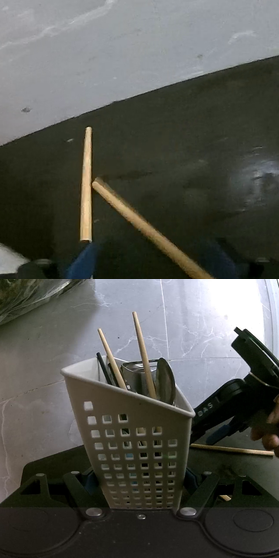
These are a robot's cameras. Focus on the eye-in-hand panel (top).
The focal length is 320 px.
the spot at 95,185 camera range:
22 cm
the spot at 207,224 camera distance:
18 cm
the spot at 27,130 depth:
31 cm
the spot at 267,3 z-depth:
22 cm
distance camera to the spot at 226,6:
22 cm
the spot at 194,48 distance from viewpoint:
25 cm
the spot at 101,222 observed depth:
21 cm
